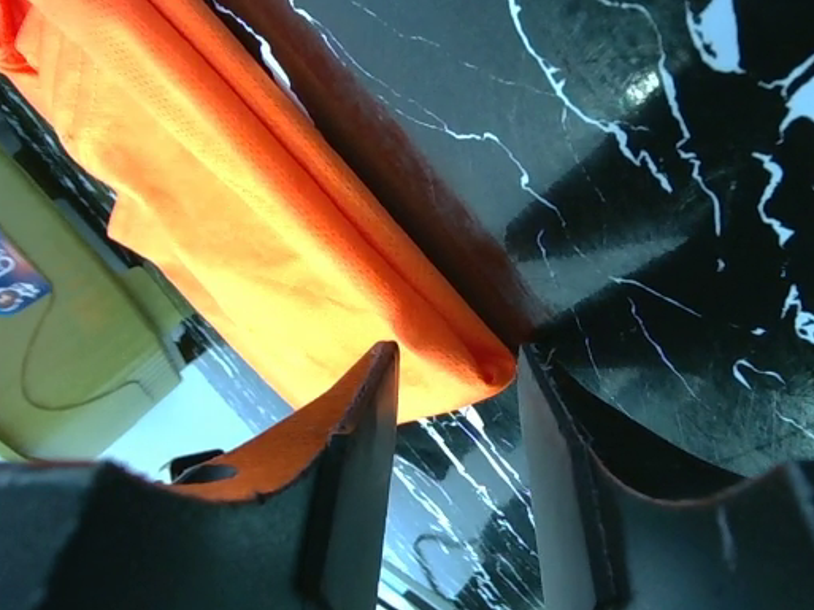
What distance is the orange cloth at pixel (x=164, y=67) from the robot's fingertips? 9.9 cm
